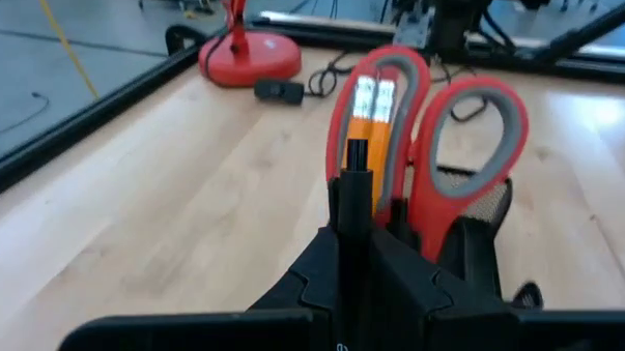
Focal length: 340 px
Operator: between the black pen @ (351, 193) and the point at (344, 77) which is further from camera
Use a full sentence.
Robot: Of the black pen @ (351, 193) and the point at (344, 77), the one sitting further away is the point at (344, 77).
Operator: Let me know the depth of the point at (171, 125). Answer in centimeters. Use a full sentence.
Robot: The distance from the camera to the point at (171, 125) is 38.2 cm.
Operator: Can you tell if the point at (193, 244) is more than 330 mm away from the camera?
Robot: no
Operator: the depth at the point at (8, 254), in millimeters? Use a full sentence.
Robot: In this image, the depth of the point at (8, 254) is roughly 246 mm.
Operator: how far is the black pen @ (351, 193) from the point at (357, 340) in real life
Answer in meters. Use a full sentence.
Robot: The real-world distance between the point at (357, 340) and the black pen @ (351, 193) is approximately 0.042 m.
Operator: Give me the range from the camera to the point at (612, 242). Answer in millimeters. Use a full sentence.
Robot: From the lens, the point at (612, 242) is about 252 mm away.
